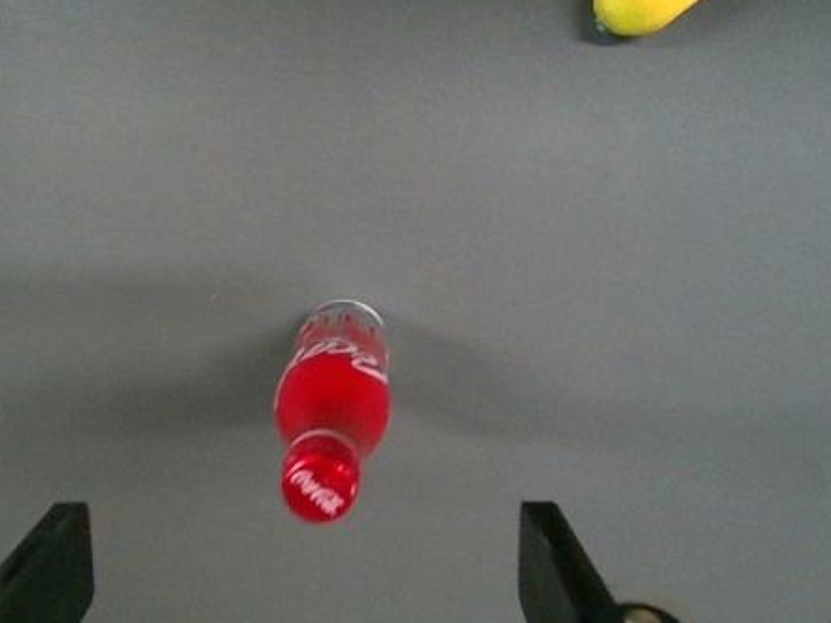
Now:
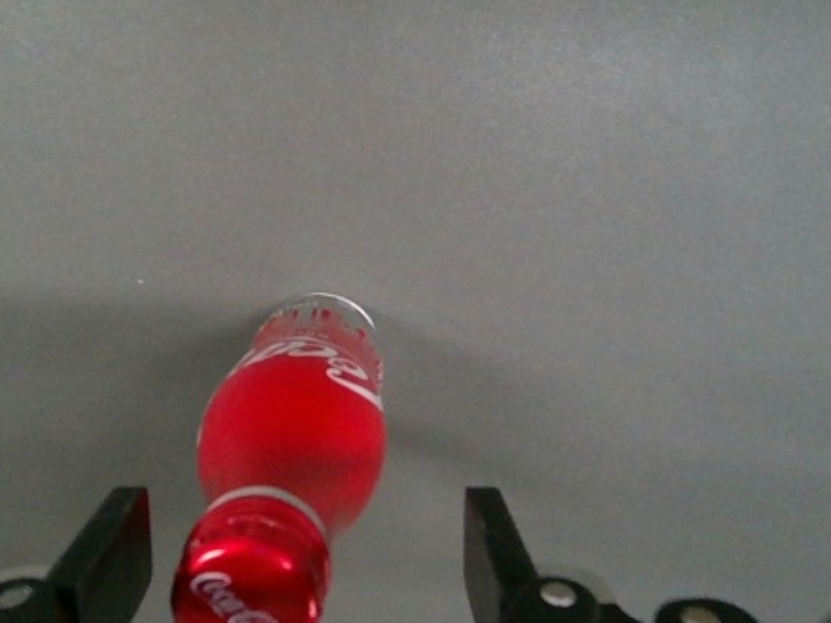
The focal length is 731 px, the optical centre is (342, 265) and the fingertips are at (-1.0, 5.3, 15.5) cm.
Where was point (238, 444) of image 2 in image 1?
[303, 410]
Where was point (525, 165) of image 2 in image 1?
[484, 202]
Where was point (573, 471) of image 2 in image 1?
[528, 419]
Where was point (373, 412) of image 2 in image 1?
[383, 387]
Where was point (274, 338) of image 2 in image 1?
[316, 339]
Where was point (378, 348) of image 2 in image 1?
[384, 337]
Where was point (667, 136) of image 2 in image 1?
[585, 179]
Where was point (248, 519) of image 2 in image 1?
[317, 446]
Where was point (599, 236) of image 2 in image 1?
[540, 251]
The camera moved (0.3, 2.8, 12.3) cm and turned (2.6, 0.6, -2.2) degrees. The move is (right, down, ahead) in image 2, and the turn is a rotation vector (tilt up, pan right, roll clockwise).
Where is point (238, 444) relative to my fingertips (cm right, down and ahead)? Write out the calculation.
Match in image 1: (303, 410)
Lens distortion: small
With the camera's turn undone = (303, 410) rotated by (-2.6, -0.6, 2.2) degrees = (289, 443)
Shift in x = 289 - 238 = 51 px
Pixels from centre = 289 - 342 = -53 px
Depth = (focal length * move right - pixels from centre * move ahead) / shift = (731 * 0.3 - (-53) * 12.3) / 51 = (219.3 - (-651.9)) / 51 = 871.2 / 51 = 17.1 cm
Right of the camera = (x - centre x) * depth / focal length = (238 - 342) * 17.1 / 731 = -2.4 cm
Down from the camera = (y - centre y) * depth / focal length = (444 - 265) * 17.1 / 731 = 4.2 cm
Offset = (right, down, depth) - fingertips = (-2.4, 4.2, 17.1) - (-1.0, 5.3, 15.5) = (-1.4, -1.1, 1.6) cm
Would closing now pinch that exact spot? no
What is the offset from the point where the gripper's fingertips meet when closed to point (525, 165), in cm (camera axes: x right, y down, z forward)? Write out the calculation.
Match in image 1: (484, 202)
Lens distortion: small
With the camera's turn undone = (484, 202) rotated by (-2.6, -0.6, 2.2) degrees = (477, 241)
Shift in y = 241 - 165 = 76 px
Pixels from centre = 241 - 265 = -24 px
Depth = (focal length * move down - pixels from centre * move ahead) / shift = (731 * 2.8 - (-24) * 12.3) / 76 = (2046.8 - (-295.2)) / 76 = 2342 / 76 = 30.8 cm
Right of the camera = (x - centre x) * depth / focal length = (525 - 342) * 30.8 / 731 = 7.7 cm
Down from the camera = (y - centre y) * depth / focal length = (165 - 265) * 30.8 / 731 = -4.2 cm
Offset = (right, down, depth) - fingertips = (7.7, -4.2, 30.8) - (-1.0, 5.3, 15.5) = (8.7, -9.5, 15.3) cm
Would closing now pinch that exact spot? no
